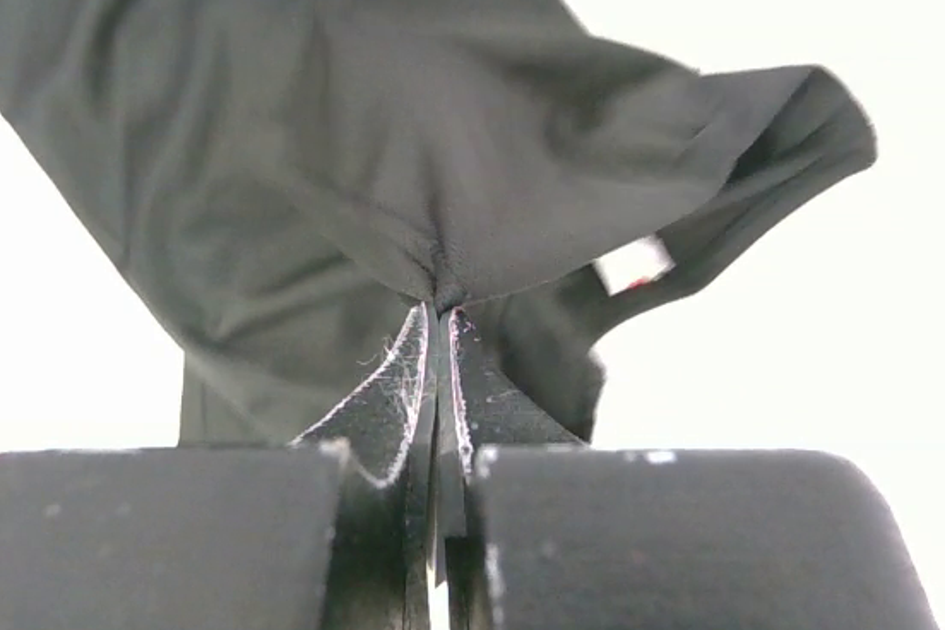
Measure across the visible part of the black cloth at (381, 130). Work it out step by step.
Physical span: about 38.9 cm
Opposite edges: (17, 130), (870, 130)
Span in pixels = 870 - 17 = 853 px
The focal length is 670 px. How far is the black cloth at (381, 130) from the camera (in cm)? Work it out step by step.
Distance = focal length * physical span / span in pixels = 670 * 38.9 / 853 = 30.6 cm
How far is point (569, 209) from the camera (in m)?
0.27
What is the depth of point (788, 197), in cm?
26.6
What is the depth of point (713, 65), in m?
0.28
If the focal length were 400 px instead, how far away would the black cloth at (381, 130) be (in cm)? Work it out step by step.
Distance = focal length * physical span / span in pixels = 400 * 38.9 / 853 = 18.2 cm
